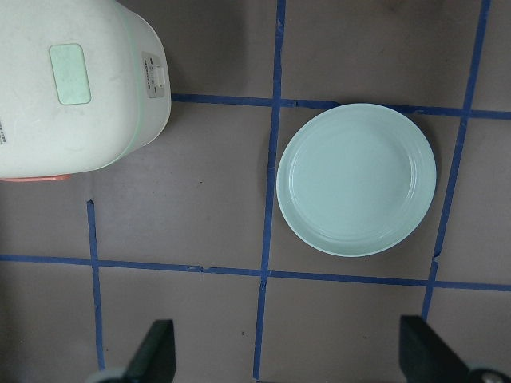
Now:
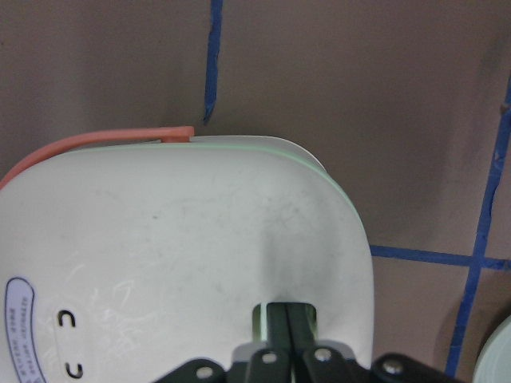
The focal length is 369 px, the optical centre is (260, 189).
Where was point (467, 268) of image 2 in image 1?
[270, 108]
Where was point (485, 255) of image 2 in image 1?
[281, 97]
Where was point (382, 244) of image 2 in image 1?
[211, 93]
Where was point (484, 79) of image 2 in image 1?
out of view
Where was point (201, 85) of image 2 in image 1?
out of view
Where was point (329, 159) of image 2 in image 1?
[166, 30]
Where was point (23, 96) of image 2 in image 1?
out of view
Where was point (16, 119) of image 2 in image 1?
out of view
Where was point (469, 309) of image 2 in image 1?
[276, 139]
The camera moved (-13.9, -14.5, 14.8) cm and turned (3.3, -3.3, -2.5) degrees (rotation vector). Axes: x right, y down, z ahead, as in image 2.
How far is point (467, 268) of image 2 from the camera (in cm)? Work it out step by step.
Match in image 1: (270, 108)
Lens distortion: small
Corrected for the turn = (270, 108) rotated by (-3.3, 3.3, 2.5) degrees = (294, 131)
Parallax in x = 294 - 467 = -173 px
Pixels from centre = 294 - 260 = 34 px
Depth = (focal length * move right - pixels from centre * move ahead) / parallax = (369 * (-13.9) - 34 * 14.8) / (-173) = (-5129.1 - 503.2) / (-173) = -5632.3 / (-173) = 32.6 cm
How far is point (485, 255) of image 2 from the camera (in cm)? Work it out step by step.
Match in image 1: (281, 97)
Lens distortion: small
Corrected for the turn = (281, 97) rotated by (-3.3, 3.3, 2.5) degrees = (306, 120)
Parallax in x = 306 - 485 = -179 px
Pixels from centre = 306 - 260 = 46 px
Depth = (focal length * move right - pixels from centre * move ahead) / parallax = (369 * (-13.9) - 46 * 14.8) / (-179) = (-5129.1 - 680.8) / (-179) = -5809.9 / (-179) = 32.5 cm
